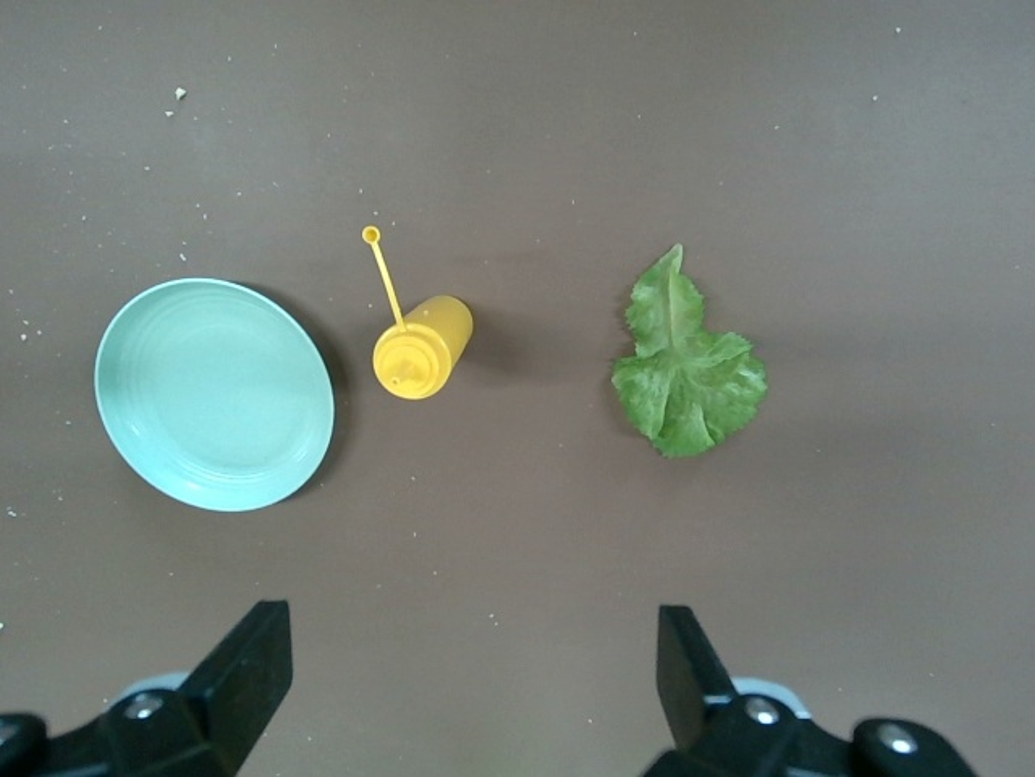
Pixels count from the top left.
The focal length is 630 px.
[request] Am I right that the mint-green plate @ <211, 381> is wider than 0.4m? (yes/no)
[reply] no
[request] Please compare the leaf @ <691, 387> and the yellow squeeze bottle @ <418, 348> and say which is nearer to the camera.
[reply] the yellow squeeze bottle
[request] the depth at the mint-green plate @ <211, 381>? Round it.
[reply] 0.53m
